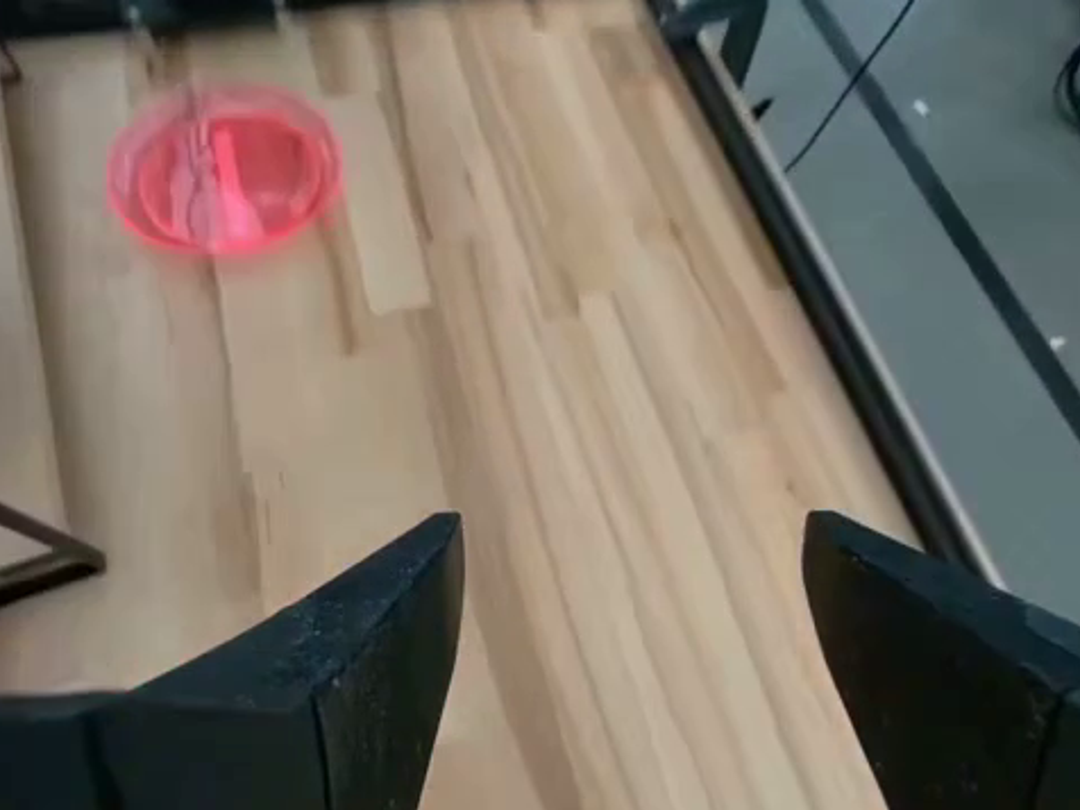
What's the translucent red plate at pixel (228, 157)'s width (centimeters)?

15.4 centimeters

